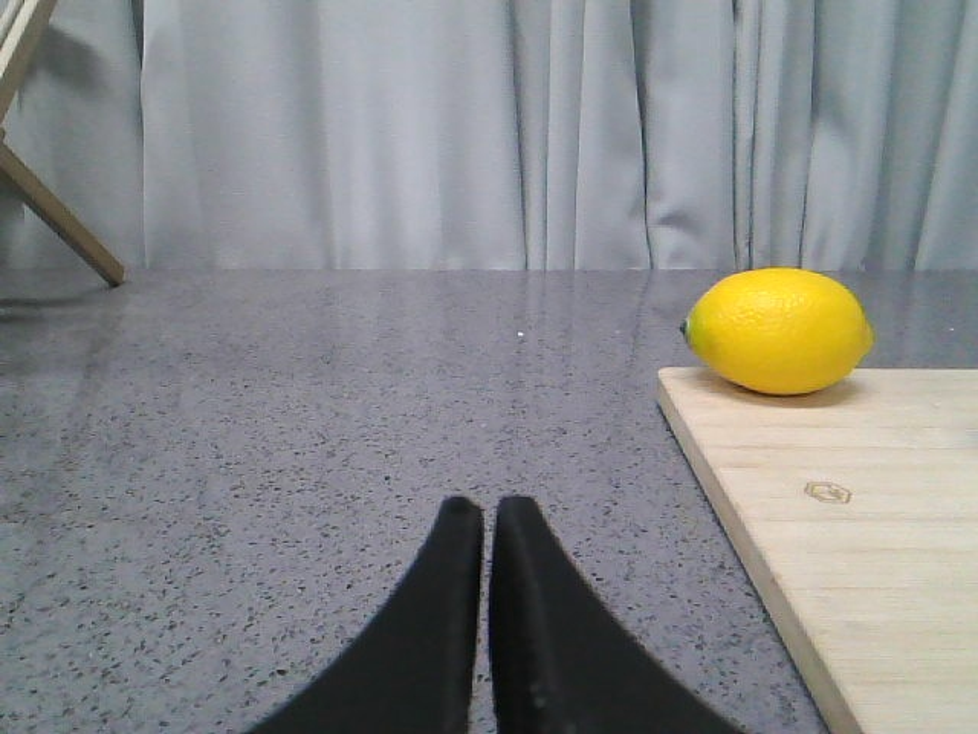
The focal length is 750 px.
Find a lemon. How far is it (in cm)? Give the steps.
Location: (780, 329)
Edges: (777, 268), (777, 393)
Span in pixels = 393 - 268 = 125 px
Actual span ~ 6.4 cm
Distance from the camera = focal length * actual span / span in pixels = 750 * 6.4 / 125 = 38.4 cm
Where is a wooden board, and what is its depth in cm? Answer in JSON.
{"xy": [841, 488], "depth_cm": 30.4}
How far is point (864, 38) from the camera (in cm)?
67.8
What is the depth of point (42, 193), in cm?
56.8
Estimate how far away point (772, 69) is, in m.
0.674
